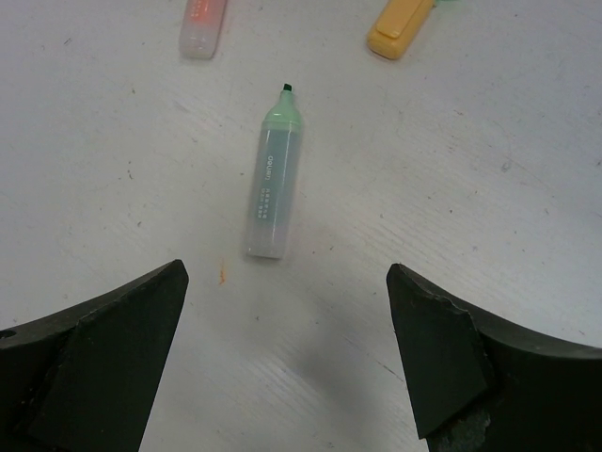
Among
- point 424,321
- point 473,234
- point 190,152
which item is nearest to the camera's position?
point 424,321

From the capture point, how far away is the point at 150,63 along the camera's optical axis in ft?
0.796

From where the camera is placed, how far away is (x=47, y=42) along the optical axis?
25.7 cm

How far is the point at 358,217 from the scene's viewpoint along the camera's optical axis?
0.210 meters

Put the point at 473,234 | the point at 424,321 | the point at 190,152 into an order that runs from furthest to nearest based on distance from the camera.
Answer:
the point at 190,152 > the point at 473,234 > the point at 424,321

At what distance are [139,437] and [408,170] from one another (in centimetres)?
17.7

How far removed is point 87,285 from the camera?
9.00 inches

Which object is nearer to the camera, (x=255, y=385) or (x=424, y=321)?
(x=424, y=321)

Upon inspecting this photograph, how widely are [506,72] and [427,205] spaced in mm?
90

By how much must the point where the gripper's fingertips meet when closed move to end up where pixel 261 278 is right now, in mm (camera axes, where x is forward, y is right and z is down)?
(64, -16, 10)

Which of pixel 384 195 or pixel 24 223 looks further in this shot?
pixel 24 223

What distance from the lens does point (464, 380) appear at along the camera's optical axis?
0.082 metres

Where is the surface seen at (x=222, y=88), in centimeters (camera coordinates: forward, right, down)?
(23.3, -5.0, -9.1)

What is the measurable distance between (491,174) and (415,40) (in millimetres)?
93

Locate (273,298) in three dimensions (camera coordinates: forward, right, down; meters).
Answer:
(0.211, -0.016, 0.038)

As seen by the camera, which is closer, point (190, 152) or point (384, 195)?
point (384, 195)

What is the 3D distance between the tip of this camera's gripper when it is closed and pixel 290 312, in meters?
0.066

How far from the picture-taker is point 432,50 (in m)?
0.217

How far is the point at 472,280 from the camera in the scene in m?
0.197

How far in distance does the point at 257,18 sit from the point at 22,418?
0.242m

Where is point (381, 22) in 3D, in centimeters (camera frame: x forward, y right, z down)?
(20.8, 4.6, -11.9)

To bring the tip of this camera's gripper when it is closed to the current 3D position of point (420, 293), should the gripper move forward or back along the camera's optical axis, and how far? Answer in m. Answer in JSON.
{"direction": "back", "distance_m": 0.038}

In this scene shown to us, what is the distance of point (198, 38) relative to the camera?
0.227 metres

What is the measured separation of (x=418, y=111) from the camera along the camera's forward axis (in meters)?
0.213

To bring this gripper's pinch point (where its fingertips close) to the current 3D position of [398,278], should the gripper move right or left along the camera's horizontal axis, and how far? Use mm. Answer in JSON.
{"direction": "right", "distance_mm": 42}

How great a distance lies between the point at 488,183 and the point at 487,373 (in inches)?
6.18

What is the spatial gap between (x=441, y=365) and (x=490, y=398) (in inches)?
0.96
